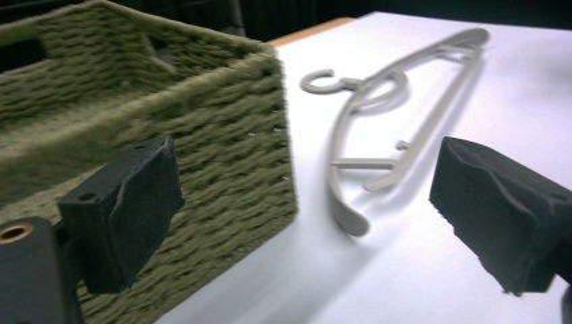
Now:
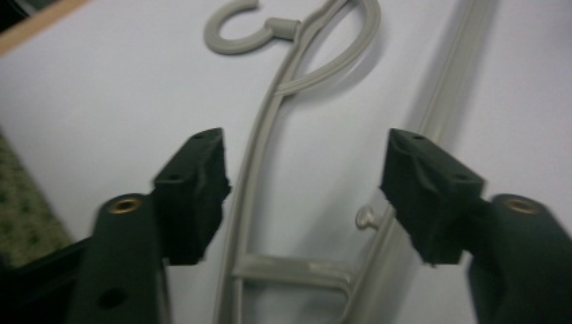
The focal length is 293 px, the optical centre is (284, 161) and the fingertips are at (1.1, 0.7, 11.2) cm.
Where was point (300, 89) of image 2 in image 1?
[361, 108]
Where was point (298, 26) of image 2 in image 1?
[359, 82]
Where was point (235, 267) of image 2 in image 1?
[333, 160]
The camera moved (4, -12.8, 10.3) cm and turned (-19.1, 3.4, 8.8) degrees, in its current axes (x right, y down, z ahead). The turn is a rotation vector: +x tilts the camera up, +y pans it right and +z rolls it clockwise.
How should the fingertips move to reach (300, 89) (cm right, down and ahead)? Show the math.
In image 1: (361, 108)
Lens distortion: small
Without the rotation = (361, 108) rotated by (19.1, -3.4, -8.8) degrees = (333, -14)
Disparity in y = -14 − 89 = -103 px
Pixels from centre = -14 − 161 = -175 px
Depth = (focal length × move down − pixels from centre × move ahead) / disparity = (293 × (-12.8) − (-175) × 10.3) / (-103) = (-3750.4 − (-1802.5)) / (-103) = -1947.9 / (-103) = 18.9 cm
Right of the camera = (x − centre x) × depth / focal length = (300 − 284) × 18.9 / 293 = 1.0 cm
Down from the camera = (y − centre y) × depth / focal length = (89 − 161) × 18.9 / 293 = -4.6 cm
From the fingertips = (right, down, depth) − fingertips = (1.0, -4.6, 18.9) − (1.1, 0.7, 11.2) = (-0.1, -5.3, 7.7) cm
Would closing now pinch that exact spot? no
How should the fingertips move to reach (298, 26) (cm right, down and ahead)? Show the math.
In image 1: (359, 82)
Lens distortion: small
Without the rotation = (359, 82) rotated by (19.1, -3.4, -8.8) degrees = (329, -47)
Disparity in y = -47 − 26 = -73 px
Pixels from centre = -47 − 161 = -208 px
Depth = (focal length × move down − pixels from centre × move ahead) / disparity = (293 × (-12.8) − (-208) × 10.3) / (-73) = (-3750.4 − (-2142.4)) / (-73) = -1608 / (-73) = 22.0 cm
Right of the camera = (x − centre x) × depth / focal length = (298 − 284) × 22.0 / 293 = 1.1 cm
Down from the camera = (y − centre y) × depth / focal length = (26 − 161) × 22.0 / 293 = -10.1 cm
From the fingertips = (right, down, depth) − fingertips = (1.1, -10.1, 22.0) − (1.1, 0.7, 11.2) = (0.0, -10.8, 10.8) cm
Would closing now pinch that exact spot? no
